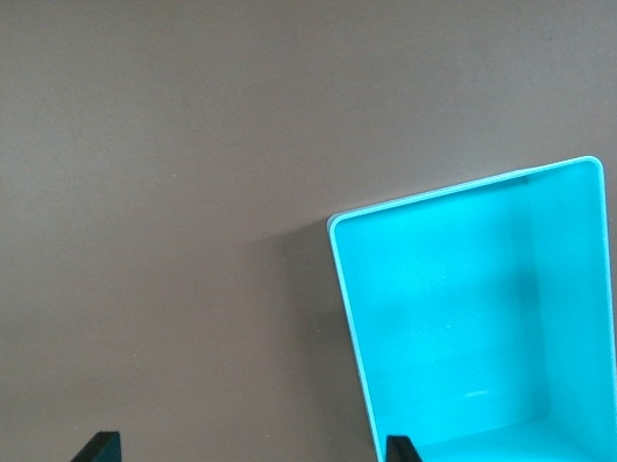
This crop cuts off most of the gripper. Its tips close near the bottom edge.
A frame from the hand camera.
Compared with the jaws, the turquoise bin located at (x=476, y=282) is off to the right.
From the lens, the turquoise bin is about five hundred eight millimetres away.
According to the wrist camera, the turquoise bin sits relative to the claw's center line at eighteen millimetres up.
